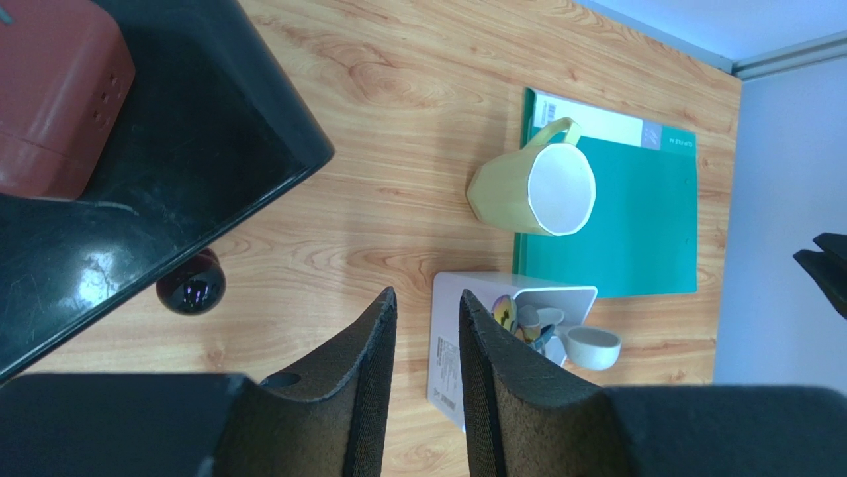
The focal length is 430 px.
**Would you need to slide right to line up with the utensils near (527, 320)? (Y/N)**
Y

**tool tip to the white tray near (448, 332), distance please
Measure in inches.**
11.3 in

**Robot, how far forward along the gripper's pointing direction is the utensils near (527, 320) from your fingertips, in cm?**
9.4 cm

